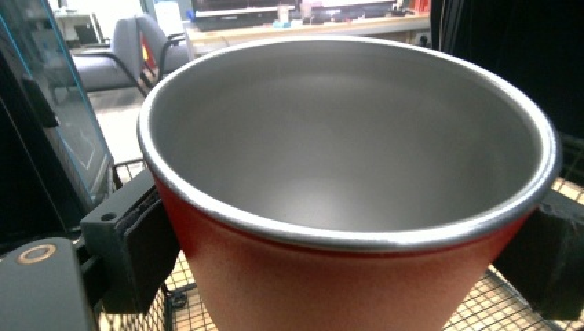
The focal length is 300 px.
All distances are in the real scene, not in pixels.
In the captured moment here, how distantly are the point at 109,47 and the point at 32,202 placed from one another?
7.702 ft

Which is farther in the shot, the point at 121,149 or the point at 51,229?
the point at 121,149

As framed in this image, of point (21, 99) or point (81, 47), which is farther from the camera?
point (81, 47)

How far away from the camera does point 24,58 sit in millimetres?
1049

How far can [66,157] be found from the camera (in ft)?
3.859

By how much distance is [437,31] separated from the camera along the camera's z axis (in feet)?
4.172

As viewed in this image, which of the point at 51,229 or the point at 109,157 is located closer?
the point at 51,229

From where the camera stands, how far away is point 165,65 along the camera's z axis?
3.247 m

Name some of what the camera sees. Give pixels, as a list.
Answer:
- red cup [345, 275]

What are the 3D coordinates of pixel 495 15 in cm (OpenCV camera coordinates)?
(75.2, -55.5, 109.8)

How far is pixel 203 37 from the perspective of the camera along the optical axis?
54.46 inches

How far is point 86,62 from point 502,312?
3.173 metres

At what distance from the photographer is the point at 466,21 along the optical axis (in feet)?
3.754

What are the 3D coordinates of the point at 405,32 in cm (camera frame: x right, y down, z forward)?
(58.7, -69.0, 153.9)

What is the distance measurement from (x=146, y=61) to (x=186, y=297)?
3.824 m

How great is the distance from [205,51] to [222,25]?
0.392 m

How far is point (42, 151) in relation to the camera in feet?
3.439

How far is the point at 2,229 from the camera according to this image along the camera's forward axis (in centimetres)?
101.1
